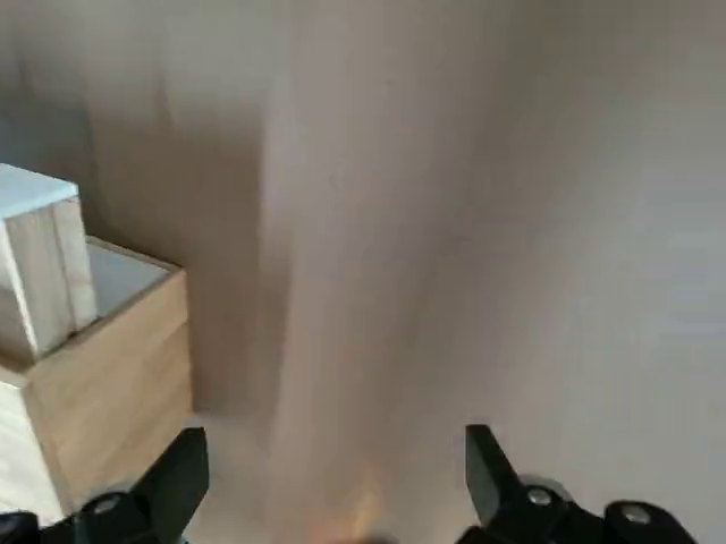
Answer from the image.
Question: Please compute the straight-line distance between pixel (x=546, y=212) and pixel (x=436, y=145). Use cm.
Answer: 10.7cm

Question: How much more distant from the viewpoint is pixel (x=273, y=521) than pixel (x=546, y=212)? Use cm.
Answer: 36.5cm

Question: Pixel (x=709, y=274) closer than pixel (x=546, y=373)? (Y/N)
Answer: Y

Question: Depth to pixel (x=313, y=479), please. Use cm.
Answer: 64.2cm

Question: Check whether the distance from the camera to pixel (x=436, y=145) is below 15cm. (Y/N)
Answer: N

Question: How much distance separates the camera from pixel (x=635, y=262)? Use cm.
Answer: 36.3cm

